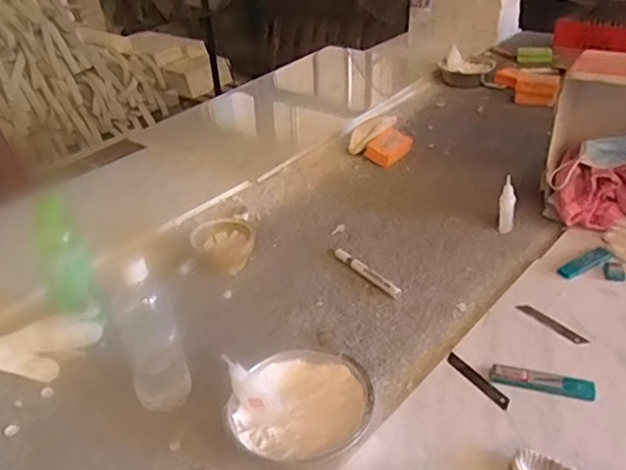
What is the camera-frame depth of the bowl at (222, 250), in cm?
95.0
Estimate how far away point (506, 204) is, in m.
0.97
